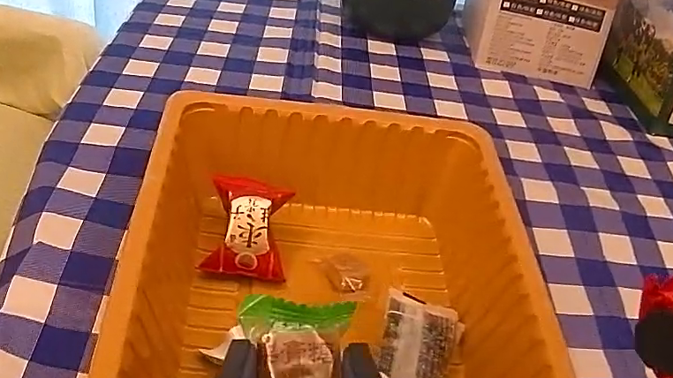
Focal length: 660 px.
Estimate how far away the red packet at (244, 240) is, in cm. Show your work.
Physical size: about 6.1 cm
Endpoints: (240, 277), (253, 179)
Size in pixels = sqrt((253 - 240)^2 + (277 - 179)^2) = 99 px
Distance from the camera = focal length * physical size / size in pixels = 660 * 6.1 / 99 = 40.7 cm
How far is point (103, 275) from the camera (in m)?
0.374
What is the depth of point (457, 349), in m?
0.369
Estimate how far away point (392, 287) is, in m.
0.403
